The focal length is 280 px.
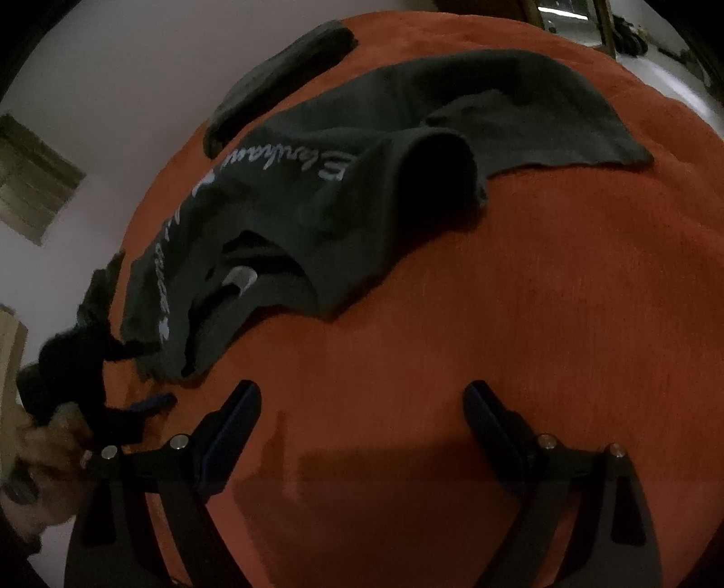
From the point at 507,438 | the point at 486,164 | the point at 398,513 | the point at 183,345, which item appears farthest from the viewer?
the point at 183,345

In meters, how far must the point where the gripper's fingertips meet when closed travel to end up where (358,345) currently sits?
0.028

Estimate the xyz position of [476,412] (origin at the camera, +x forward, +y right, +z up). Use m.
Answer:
(0.098, 0.046, -0.042)

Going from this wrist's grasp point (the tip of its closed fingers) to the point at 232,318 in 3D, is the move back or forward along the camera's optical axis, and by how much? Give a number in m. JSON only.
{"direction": "forward", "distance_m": 0.069}

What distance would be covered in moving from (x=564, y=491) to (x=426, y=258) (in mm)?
130

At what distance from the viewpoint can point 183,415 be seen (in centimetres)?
20.9

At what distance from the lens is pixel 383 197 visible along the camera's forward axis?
131mm

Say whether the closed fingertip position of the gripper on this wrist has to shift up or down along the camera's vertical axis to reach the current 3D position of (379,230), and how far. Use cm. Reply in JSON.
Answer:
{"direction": "up", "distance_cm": 7.6}

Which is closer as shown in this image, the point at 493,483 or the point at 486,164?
the point at 493,483

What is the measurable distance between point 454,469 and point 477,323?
6.9 cm

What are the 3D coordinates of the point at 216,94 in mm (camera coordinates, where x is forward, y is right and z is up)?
(798, -599, 888)

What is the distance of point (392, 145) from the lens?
0.386 ft

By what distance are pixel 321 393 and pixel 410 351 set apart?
0.056m

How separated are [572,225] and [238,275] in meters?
0.223

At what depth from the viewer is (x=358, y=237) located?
5.99 inches

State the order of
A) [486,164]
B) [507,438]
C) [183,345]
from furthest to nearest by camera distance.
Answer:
[183,345] > [486,164] > [507,438]

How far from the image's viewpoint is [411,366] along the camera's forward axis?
0.134 meters

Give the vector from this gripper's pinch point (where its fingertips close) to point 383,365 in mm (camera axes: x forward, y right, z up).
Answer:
(12, 11, 6)

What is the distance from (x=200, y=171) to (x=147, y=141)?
3.004ft

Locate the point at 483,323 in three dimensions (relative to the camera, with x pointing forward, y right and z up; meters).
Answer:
(0.123, 0.058, -0.008)

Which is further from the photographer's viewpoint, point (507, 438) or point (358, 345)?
point (358, 345)

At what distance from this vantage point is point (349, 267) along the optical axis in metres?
0.156

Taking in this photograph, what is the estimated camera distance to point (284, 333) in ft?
0.595

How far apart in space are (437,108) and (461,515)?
0.250m

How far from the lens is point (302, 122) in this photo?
18.4 centimetres

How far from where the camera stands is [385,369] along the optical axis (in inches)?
5.50

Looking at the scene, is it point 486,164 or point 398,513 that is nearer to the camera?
point 398,513
